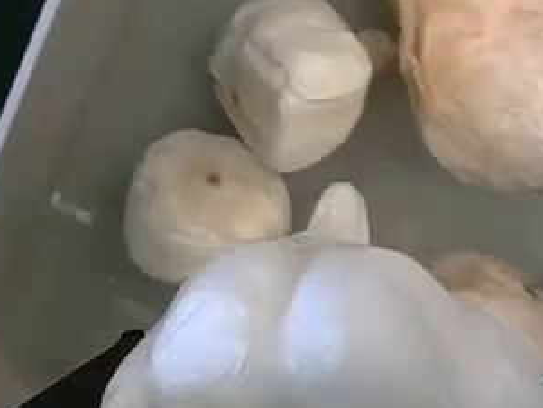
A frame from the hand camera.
How far away does the point at 401,401 sit from the point where this was shot? Report lengths in inches.
=> Around 2.5 inches.
In this picture, how far from the camera is the point at 518,241? Report lengths in inches.
=> Around 6.8 inches.
Say the depth of the point at 101,338. Report lengths in inches.
=> Around 6.6 inches.
What's the range from the camera to the point at 419,365? Report lengths in inches.
=> Around 2.6 inches.
